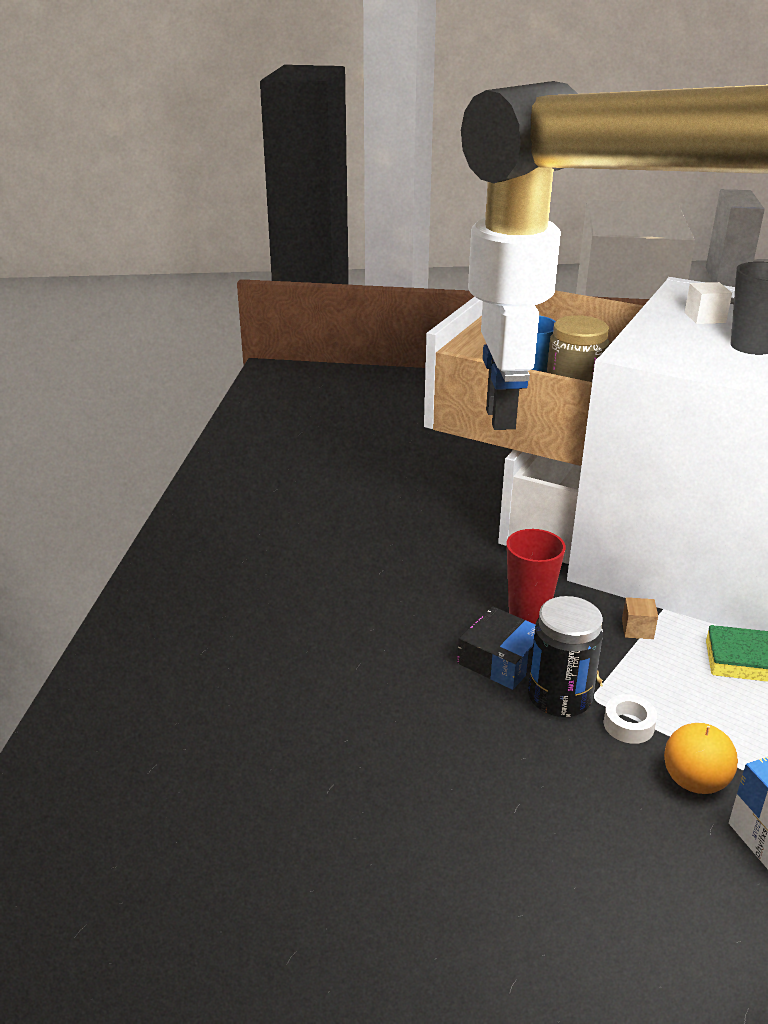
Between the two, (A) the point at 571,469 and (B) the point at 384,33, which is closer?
(A) the point at 571,469

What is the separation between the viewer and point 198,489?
55.39 inches

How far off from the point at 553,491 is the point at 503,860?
0.477 m

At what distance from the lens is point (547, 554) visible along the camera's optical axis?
3.749 feet

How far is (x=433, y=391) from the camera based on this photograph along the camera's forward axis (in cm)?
120.2

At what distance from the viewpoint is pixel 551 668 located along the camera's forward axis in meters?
0.983

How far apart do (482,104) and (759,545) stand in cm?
60.7

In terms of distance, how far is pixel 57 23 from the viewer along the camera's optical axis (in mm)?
3618

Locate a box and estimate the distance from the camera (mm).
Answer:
[498, 647], 1055 mm

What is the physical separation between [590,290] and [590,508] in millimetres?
1919

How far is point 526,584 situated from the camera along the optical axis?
1106 millimetres

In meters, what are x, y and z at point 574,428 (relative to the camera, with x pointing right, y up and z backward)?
(0.223, 0.098, -1.135)

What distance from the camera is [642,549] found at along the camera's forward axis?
1147 mm

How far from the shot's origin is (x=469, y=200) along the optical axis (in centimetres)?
410.1

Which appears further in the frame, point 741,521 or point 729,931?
point 741,521

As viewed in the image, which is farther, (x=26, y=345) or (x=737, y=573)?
(x=26, y=345)

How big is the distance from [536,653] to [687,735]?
166 mm

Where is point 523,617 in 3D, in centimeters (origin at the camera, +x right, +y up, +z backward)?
(16.4, -12.4, -113.8)

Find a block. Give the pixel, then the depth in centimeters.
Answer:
[708,303], 114.3 centimeters
